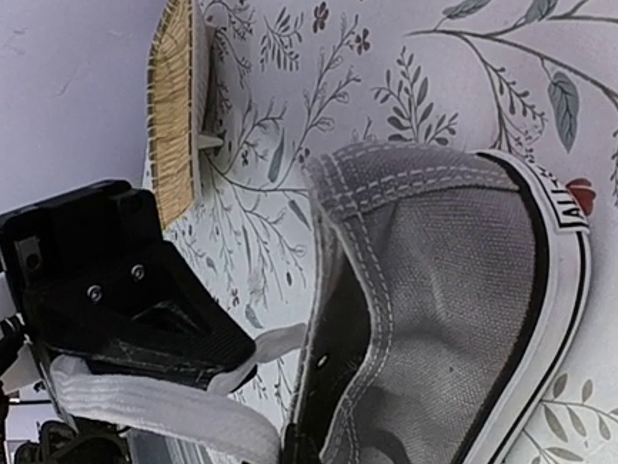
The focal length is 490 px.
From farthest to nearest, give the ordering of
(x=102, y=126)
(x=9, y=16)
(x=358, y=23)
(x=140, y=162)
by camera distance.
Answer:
(x=140, y=162) → (x=102, y=126) → (x=9, y=16) → (x=358, y=23)

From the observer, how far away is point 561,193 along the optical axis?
0.12 meters

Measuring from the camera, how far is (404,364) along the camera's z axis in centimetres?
12.0

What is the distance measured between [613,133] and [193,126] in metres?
0.28

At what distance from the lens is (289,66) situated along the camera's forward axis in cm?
27.7

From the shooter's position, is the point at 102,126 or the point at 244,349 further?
the point at 102,126

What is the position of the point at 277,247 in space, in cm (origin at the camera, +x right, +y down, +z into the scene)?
(-1.9, 1.0, 29.6)

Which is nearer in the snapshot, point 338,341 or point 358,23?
point 338,341

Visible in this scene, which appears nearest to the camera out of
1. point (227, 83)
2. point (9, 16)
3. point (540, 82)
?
point (540, 82)

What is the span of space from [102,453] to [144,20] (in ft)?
7.64

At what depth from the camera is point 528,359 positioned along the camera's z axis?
11.4 cm

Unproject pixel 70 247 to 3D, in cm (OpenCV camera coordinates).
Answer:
(-9.5, 0.7, 17.8)

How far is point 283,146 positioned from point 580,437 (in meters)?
0.22

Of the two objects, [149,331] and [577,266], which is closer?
[577,266]

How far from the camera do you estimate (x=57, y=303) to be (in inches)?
6.19

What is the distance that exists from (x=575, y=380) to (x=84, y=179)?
0.74m

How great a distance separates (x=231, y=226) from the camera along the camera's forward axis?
36.3 cm

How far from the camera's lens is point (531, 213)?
4.41 inches

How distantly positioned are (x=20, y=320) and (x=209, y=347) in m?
0.09

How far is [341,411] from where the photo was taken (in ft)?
0.42

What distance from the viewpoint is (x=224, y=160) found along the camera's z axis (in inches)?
14.68

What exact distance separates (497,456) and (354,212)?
0.09 meters

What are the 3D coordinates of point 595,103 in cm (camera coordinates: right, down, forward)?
(8.1, -3.5, 11.8)
